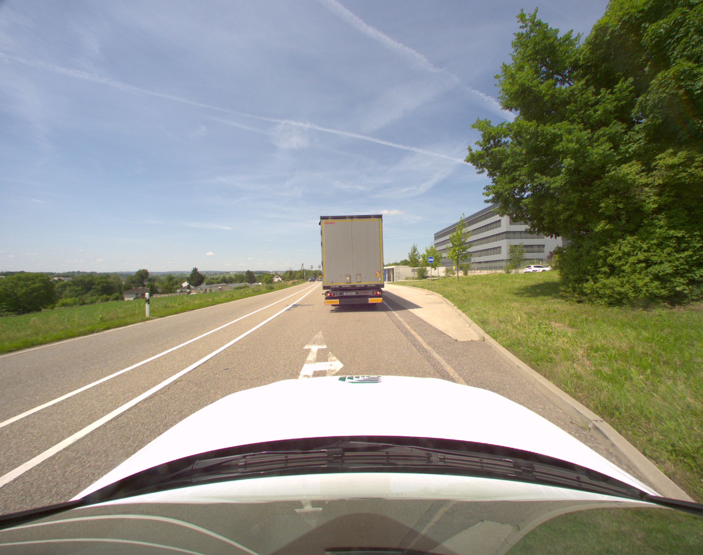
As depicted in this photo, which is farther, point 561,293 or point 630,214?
point 561,293

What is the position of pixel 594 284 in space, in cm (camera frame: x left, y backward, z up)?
(-740, -818, -26)

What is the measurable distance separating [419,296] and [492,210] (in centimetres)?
711

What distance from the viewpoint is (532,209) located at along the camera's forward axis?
34.1ft

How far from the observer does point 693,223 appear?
718 centimetres

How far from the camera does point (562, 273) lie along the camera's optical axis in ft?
32.3

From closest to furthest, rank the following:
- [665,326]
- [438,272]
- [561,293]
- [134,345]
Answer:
1. [665,326]
2. [134,345]
3. [561,293]
4. [438,272]

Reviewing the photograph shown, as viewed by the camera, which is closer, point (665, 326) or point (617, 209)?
point (665, 326)

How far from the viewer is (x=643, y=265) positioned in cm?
761

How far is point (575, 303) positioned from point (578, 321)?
9.73 ft

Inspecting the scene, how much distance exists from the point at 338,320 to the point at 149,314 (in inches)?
346

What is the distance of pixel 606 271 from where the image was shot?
8.07m

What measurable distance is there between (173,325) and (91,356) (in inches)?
153

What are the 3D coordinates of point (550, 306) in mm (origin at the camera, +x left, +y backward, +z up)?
(-6339, -8605, -998)

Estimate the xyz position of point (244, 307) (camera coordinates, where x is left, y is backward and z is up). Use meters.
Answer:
(6.19, -14.55, -1.73)

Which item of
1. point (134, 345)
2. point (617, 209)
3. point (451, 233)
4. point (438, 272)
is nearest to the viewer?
point (134, 345)

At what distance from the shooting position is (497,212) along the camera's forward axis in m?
13.6

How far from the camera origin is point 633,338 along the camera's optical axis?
5.00m

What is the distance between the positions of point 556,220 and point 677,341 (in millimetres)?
5563

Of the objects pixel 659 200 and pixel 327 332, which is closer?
pixel 327 332

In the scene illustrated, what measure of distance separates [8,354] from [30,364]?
6.84 feet

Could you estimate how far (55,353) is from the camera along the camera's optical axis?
6.00 meters

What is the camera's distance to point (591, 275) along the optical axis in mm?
8658
